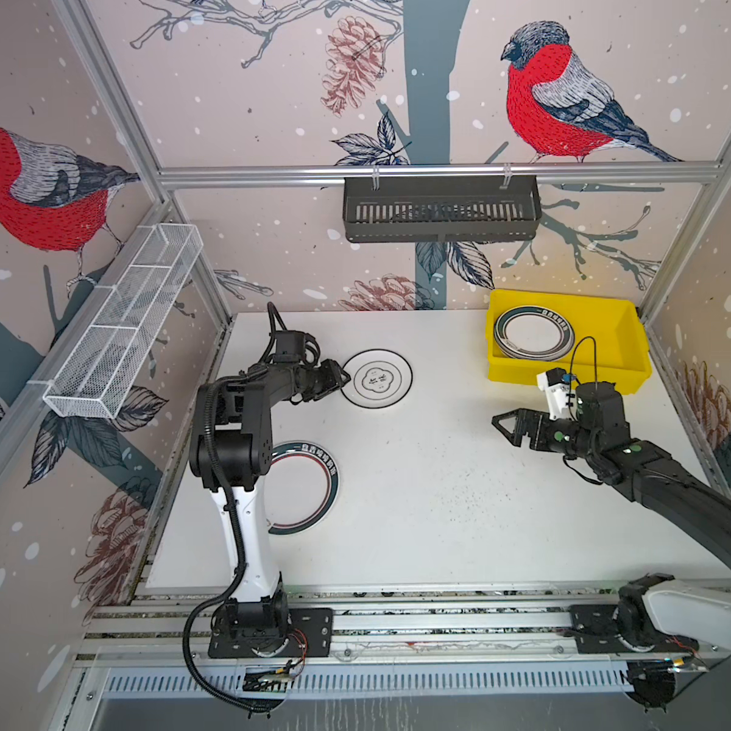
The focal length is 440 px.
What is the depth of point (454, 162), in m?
0.984
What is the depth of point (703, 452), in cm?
102.2
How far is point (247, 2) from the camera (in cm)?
76.5
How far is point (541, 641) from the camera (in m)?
0.735
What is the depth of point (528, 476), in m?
0.937
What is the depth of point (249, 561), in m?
0.622
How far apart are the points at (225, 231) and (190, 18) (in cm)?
43.5
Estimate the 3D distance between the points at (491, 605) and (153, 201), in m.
1.075
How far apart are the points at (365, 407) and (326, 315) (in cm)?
36.2
